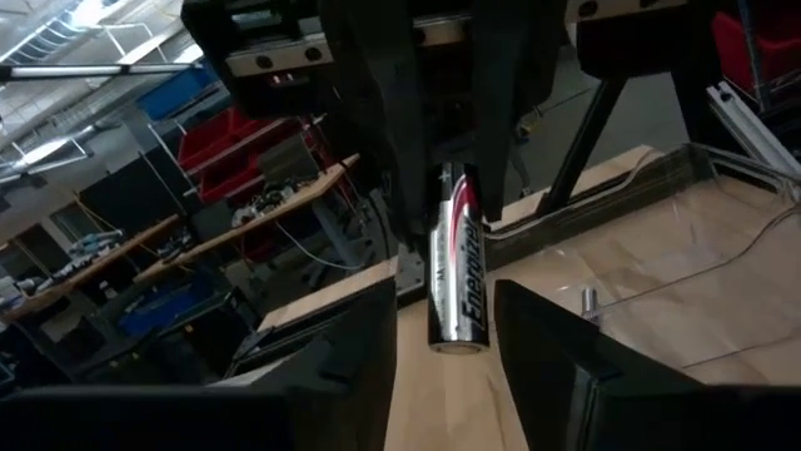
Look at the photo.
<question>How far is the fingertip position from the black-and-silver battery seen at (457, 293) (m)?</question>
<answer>It's 0.015 m.</answer>
